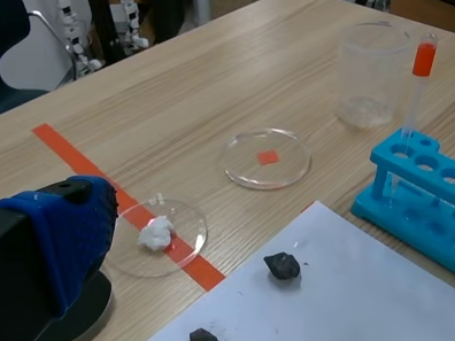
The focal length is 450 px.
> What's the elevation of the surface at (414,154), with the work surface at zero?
Its height is 7.0 cm.
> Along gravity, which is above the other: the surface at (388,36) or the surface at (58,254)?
It's the surface at (58,254).
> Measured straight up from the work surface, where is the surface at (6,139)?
It's 0.0 cm up.
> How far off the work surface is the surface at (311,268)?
Its height is 0.0 cm.
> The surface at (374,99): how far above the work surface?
Its height is 3.6 cm.
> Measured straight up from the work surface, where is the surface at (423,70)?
It's 13.6 cm up.
